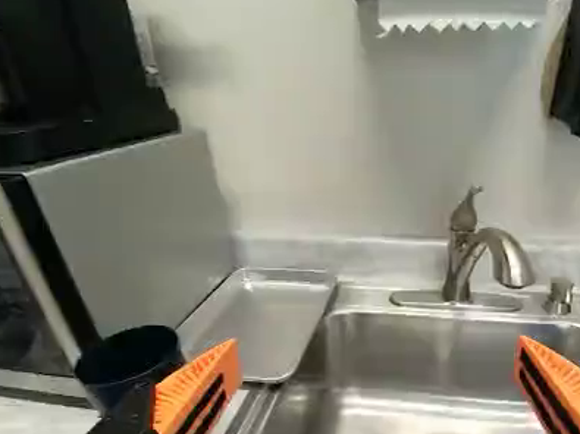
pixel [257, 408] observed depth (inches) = 18.5
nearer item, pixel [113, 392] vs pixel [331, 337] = pixel [113, 392]
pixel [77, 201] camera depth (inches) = 18.7
